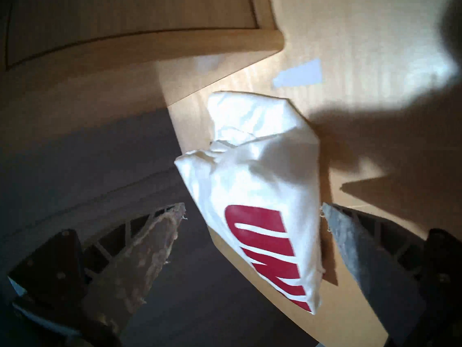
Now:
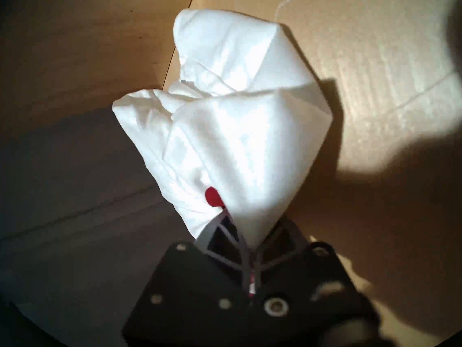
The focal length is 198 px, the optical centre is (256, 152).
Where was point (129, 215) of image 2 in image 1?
[122, 206]
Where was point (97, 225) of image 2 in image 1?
[91, 218]
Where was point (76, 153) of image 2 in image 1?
[66, 149]
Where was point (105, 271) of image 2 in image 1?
hidden
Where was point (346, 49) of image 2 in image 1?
[336, 179]
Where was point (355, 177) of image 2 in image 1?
moved
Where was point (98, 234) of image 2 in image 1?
[92, 226]
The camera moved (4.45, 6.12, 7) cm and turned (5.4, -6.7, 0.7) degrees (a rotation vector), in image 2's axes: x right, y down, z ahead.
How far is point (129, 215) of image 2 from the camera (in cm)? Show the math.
Match in image 1: (122, 206)
Lens distortion: too large to triangulate
Estimated depth ≈ 79.7 cm
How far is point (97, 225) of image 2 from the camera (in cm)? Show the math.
Match in image 1: (91, 218)
Lens distortion: too large to triangulate
Estimated depth ≈ 73.2 cm
